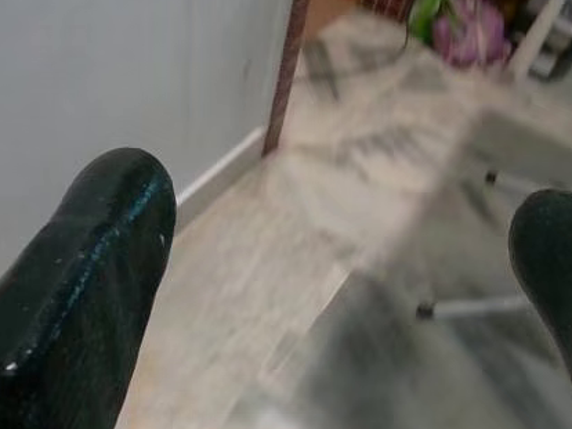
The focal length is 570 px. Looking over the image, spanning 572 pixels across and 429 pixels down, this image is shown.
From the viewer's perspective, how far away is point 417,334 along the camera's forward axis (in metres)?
1.01

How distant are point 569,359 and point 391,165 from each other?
1.26 meters

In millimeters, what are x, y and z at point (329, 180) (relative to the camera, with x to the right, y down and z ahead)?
(99, -76, 1245)

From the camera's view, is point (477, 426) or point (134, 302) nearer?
point (134, 302)

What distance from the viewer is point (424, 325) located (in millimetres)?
1031

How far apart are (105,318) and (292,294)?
0.96 meters

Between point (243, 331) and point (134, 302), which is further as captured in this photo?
point (243, 331)

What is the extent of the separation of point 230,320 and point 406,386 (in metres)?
0.32

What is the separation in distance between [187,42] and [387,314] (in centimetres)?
59.1

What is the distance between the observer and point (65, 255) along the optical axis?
70 mm

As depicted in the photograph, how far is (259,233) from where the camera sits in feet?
3.63

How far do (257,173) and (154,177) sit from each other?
1127 mm

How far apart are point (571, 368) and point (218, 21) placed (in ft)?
2.77

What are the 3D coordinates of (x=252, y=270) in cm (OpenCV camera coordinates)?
(-6.1, 10.2, 104.1)

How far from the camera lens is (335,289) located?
1.05m

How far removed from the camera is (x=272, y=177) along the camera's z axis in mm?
1218

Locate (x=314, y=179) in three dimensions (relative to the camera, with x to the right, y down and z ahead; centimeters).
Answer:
(6.4, -7.9, 123.9)

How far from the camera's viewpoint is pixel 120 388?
8.2 centimetres

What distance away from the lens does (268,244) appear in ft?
3.58

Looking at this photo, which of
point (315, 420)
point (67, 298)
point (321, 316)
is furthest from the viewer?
point (321, 316)

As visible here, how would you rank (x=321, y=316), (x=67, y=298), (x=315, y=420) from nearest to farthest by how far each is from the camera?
(x=67, y=298), (x=315, y=420), (x=321, y=316)

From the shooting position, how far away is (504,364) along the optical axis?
1005 millimetres

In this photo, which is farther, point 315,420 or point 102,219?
point 315,420
